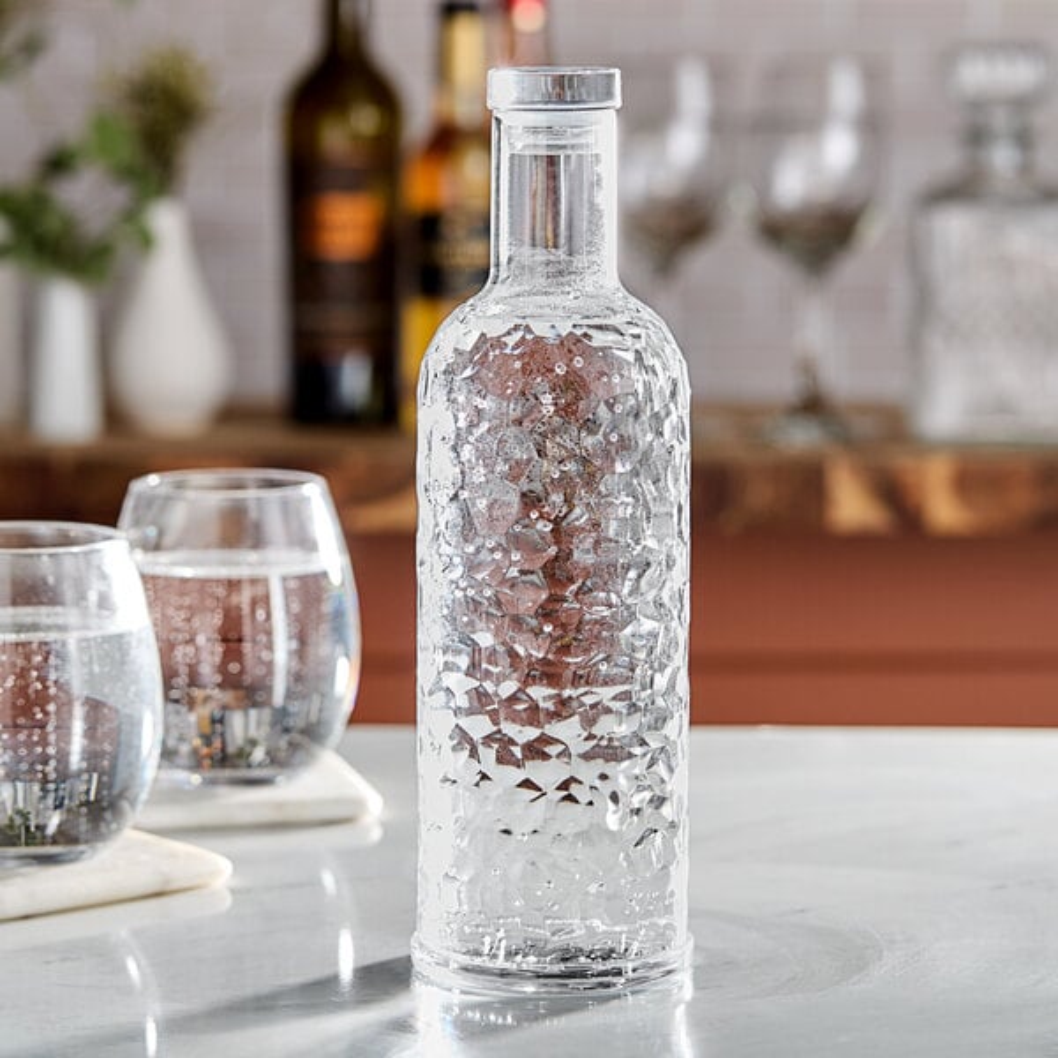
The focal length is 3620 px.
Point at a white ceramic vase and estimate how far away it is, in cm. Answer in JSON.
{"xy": [170, 335], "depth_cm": 236.6}
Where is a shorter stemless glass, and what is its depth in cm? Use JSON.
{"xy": [245, 618], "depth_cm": 127.8}
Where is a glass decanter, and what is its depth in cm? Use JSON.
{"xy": [554, 582], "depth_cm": 112.8}
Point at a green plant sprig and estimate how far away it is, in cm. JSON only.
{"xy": [164, 108], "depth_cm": 238.9}
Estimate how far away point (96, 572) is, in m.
1.184
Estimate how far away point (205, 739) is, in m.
1.291
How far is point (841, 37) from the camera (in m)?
2.542
